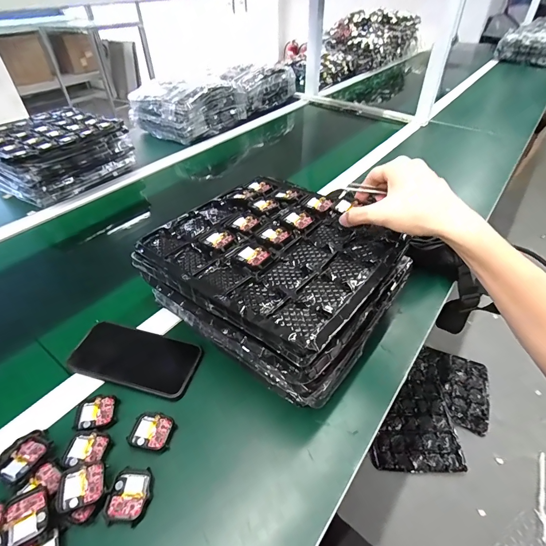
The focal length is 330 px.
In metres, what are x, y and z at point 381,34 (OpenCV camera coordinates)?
(0.541, -1.188, 1.658)

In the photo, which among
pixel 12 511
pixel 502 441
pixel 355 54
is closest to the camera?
pixel 12 511

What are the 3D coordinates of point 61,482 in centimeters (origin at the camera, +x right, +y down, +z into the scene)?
(-20.5, 20.4, 32.2)

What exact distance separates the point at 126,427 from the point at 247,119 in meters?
1.043

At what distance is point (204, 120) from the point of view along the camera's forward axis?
1.001 m

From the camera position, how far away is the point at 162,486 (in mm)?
335

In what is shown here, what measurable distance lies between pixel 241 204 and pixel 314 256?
167mm

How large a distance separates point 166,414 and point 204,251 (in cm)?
20.0

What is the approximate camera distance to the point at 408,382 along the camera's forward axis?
3.796ft

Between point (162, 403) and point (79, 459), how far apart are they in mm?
94

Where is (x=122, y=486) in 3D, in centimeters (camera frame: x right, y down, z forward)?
(-14.9, 21.2, 33.0)

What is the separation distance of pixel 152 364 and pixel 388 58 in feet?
6.668

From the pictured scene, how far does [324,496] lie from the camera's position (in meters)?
0.330

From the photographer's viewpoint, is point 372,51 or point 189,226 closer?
point 189,226

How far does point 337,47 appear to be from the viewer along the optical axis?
5.387 ft

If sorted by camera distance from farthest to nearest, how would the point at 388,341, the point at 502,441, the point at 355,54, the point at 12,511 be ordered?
the point at 355,54, the point at 502,441, the point at 388,341, the point at 12,511

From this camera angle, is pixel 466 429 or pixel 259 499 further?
pixel 466 429

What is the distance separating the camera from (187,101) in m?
0.952

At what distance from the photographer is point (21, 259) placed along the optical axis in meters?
0.673

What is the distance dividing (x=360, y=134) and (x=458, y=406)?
1012mm

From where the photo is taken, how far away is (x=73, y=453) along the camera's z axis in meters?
0.351

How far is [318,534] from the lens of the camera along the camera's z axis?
0.310 metres
